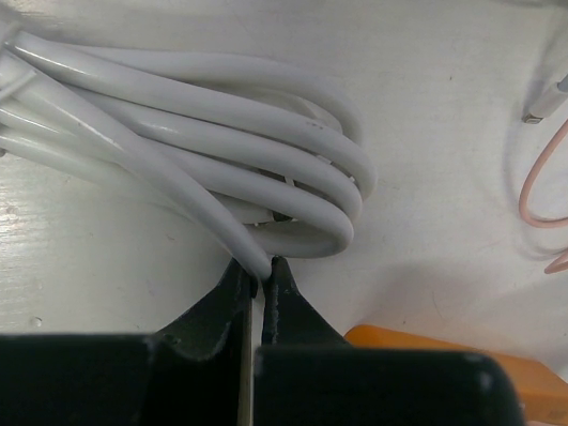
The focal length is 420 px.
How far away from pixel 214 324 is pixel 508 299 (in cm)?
18.8

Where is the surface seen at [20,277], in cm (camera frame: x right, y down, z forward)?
(-8.2, 2.0, 12.8)

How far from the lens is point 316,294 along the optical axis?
171 millimetres

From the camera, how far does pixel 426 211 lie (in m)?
0.17

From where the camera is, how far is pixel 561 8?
15.9 cm

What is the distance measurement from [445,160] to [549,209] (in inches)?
2.96

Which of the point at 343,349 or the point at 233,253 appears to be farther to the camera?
the point at 233,253

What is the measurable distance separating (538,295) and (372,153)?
0.14 meters

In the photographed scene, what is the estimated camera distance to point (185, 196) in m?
0.11

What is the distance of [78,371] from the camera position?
0.106 ft

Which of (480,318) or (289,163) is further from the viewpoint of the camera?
(480,318)

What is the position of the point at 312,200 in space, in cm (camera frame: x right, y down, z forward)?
(0.8, -0.3, 11.7)

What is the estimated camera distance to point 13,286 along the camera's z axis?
128mm

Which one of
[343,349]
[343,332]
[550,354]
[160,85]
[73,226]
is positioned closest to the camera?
[343,349]

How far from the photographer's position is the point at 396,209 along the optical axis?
0.553 ft

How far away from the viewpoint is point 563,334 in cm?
25.0

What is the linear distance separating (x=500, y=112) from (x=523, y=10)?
38 mm
